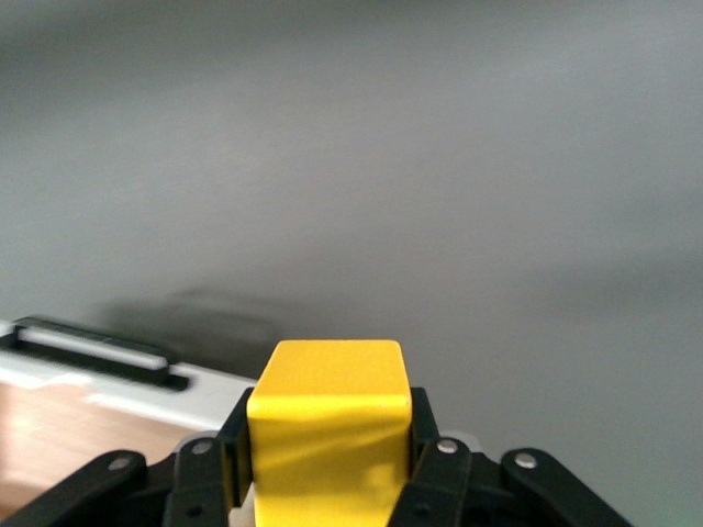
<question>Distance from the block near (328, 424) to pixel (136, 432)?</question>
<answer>39.3 centimeters</answer>
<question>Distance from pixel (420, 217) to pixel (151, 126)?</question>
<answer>31.9 centimeters</answer>
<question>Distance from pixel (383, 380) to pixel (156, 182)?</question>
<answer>44.4 centimeters</answer>
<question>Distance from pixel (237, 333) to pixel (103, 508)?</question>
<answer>43.6 centimeters</answer>
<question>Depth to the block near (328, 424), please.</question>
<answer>12.7 centimeters</answer>
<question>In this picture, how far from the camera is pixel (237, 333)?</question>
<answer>52.4 centimeters</answer>
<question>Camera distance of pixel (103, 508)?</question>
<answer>9.8 centimeters</answer>
